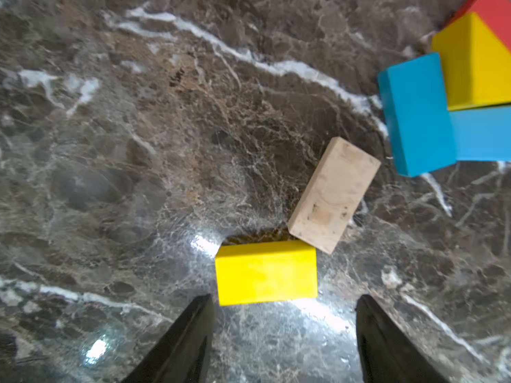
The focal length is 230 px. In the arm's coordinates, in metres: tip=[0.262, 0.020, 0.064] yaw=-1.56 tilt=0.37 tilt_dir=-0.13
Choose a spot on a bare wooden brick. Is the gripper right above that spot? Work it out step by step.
Bare wooden brick: pixel (335, 194)
Spot straight below the gripper: (278, 260)
Error right in the picture ≈ 0.032 m
Error up in the picture ≈ 0.037 m
Picture right, in the arm's axes = (cos(yaw), sin(yaw)) = (cos(-1.56), sin(-1.56)) = (0.011, -1.000)
Picture up, in the arm's axes = (-sin(yaw), cos(yaw)) = (1.000, 0.011)
Move = error right × picture right + error up × picture up = 0.032 × (0.011, -1.000) + 0.037 × (1.000, 0.011) = (0.037, -0.032) m
Goal = tip + move = (0.262, 0.020) + (0.037, -0.032) = (0.299, -0.012) m
Length of the move = √(0.037² + (-0.032)²) = 0.049 m
Lined up (within 0.02 m)? 0.049 ≥ 0.02, so no
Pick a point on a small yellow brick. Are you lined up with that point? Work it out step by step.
Small yellow brick: pixel (265, 273)
Spot straight below the gripper: (278, 260)
Error right in the picture ≈ -0.008 m
Error up in the picture ≈ -0.007 m
Picture right, in the arm's axes = (cos(yaw), sin(yaw)) = (cos(-1.56), sin(-1.56)) = (0.011, -1.000)
Picture up, in the arm's axes = (-sin(yaw), cos(yaw)) = (1.000, 0.011)
Move = error right × picture right + error up × picture up = -0.008 × (0.011, -1.000) + (-0.007) × (1.000, 0.011) = (-0.007, 0.008) m
Goal = tip + move = (0.262, 0.020) + (-0.007, 0.008) = (0.255, 0.028) m
Length of the move = √((-0.007)² + 0.008²) = 0.011 m
Lined up (within 0.02 m)? 0.011 < 0.02, so yes
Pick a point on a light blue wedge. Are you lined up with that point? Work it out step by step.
Light blue wedge: pixel (493, 132)
Spot straight below the gripper: (278, 260)
Error right in the picture ≈ 0.122 m
Error up in the picture ≈ 0.070 m
Picture right, in the arm's axes = (cos(yaw), sin(yaw)) = (cos(-1.56), sin(-1.56)) = (0.011, -1.000)
Picture up, in the arm's axes = (-sin(yaw), cos(yaw)) = (1.000, 0.011)
Move = error right × picture right + error up × picture up = 0.122 × (0.011, -1.000) + 0.070 × (1.000, 0.011) = (0.071, -0.121) m
Goal = tip + move = (0.262, 0.020) + (0.071, -0.121) = (0.333, -0.101) m
Length of the move = √(0.071² + (-0.121)²) = 0.140 m
Lined up (within 0.02 m)? 0.140 ≥ 0.02, so no
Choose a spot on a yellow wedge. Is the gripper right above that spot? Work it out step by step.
Yellow wedge: pixel (479, 65)
Spot straight below the gripper: (278, 260)
Error right in the picture ≈ 0.098 m
Error up in the picture ≈ 0.099 m
Picture right, in the arm's axes = (cos(yaw), sin(yaw)) = (cos(-1.56), sin(-1.56)) = (0.011, -1.000)
Picture up, in the arm's axes = (-sin(yaw), cos(yaw)) = (1.000, 0.011)
Move = error right × picture right + error up × picture up = 0.098 × (0.011, -1.000) + 0.099 × (1.000, 0.011) = (0.100, -0.097) m
Goal = tip + move = (0.262, 0.020) + (0.100, -0.097) = (0.362, -0.077) m
Length of the move = √(0.100² + (-0.097)²) = 0.139 m
Lined up (within 0.02 m)? 0.139 ≥ 0.02, so no
